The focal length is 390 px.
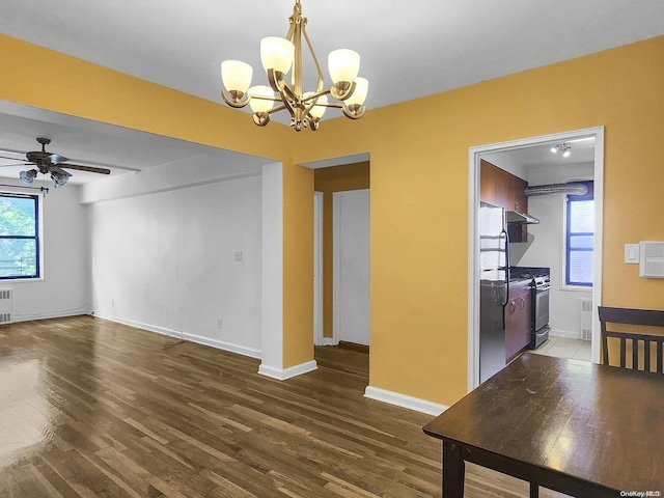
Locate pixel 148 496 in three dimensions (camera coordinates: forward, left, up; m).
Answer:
(2.09, 0.99, -1.34)

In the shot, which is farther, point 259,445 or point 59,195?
point 59,195

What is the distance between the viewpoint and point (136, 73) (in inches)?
107

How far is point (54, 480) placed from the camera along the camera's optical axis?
2.24 m

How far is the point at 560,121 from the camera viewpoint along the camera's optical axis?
8.40 feet

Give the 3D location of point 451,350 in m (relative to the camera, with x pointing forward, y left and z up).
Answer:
(3.01, -0.93, -0.79)

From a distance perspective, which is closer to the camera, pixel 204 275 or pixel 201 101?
pixel 201 101

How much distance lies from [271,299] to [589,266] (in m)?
4.58

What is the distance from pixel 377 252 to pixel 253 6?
83.0 inches

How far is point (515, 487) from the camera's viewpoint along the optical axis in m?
2.17

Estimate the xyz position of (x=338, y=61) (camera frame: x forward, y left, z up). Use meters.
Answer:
(1.61, -0.03, 0.78)

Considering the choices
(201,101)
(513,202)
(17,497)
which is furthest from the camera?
(513,202)

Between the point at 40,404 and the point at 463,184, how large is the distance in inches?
157

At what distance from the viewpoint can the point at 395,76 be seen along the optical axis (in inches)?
109

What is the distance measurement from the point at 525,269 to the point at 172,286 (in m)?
5.34

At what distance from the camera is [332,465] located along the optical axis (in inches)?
93.8

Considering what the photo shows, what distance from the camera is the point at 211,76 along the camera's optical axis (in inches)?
110

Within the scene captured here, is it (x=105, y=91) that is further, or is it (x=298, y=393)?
(x=298, y=393)

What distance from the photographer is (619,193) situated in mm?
2363

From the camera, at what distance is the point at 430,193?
10.3 feet

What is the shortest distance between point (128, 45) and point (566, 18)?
8.22 ft

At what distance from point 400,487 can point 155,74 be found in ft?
10.2

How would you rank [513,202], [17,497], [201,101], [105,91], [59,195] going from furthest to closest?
[59,195] > [513,202] > [201,101] > [105,91] > [17,497]
